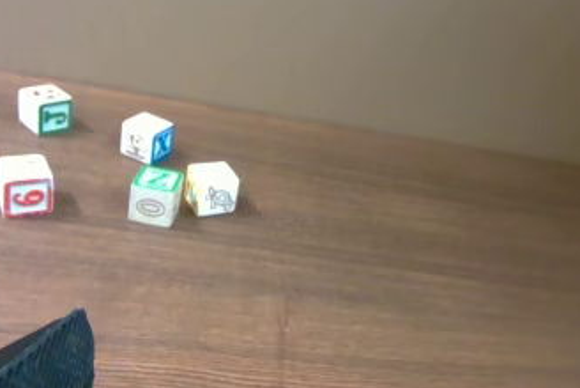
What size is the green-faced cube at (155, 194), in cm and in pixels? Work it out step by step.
True size ≈ 4.0 cm
Endpoints: (149, 224), (161, 169)
Size in pixels = √((161 − 149)² + (224 − 169)²) = 56 px
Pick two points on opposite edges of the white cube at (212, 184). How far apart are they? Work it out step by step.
True size ≈ 3.9 cm
Endpoints: (212, 163), (212, 215)
Size in pixels = 215 − 163 = 52 px
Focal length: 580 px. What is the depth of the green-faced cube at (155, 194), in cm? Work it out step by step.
Distance from the camera = focal length × true size ÷ size in pixels = 580 × 4.0 ÷ 56 = 41.4 cm
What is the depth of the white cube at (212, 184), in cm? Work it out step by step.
Distance from the camera = focal length × true size ÷ size in pixels = 580 × 3.9 ÷ 52 = 43.5 cm
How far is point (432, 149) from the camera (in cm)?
65.6
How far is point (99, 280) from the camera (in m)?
0.349
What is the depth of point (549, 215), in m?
0.583
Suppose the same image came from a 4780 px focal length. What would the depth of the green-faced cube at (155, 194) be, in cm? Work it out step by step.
Distance from the camera = focal length × true size ÷ size in pixels = 4780 × 4.0 ÷ 56 = 341.4 cm
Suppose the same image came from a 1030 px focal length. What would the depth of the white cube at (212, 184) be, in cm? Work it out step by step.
Distance from the camera = focal length × true size ÷ size in pixels = 1030 × 3.9 ÷ 52 = 77.2 cm
